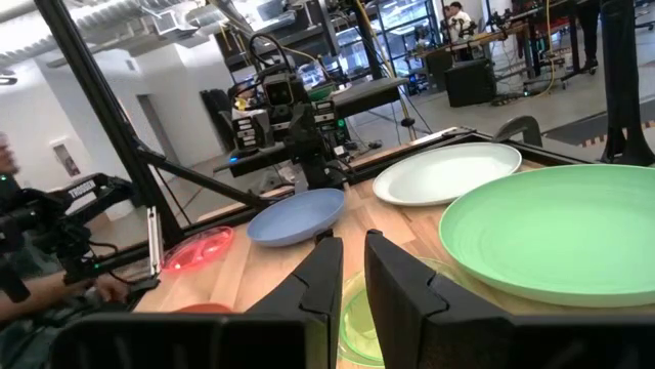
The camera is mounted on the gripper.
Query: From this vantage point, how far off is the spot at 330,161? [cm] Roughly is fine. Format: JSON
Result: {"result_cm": 78}
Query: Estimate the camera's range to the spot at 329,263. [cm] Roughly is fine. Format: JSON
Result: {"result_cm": 8}
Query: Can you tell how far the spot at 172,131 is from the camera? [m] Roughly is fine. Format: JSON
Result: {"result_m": 5.54}
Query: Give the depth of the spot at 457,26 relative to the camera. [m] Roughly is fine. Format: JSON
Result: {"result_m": 4.74}
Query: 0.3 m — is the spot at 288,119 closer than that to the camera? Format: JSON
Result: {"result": false}
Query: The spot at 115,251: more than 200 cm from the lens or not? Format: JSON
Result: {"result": false}
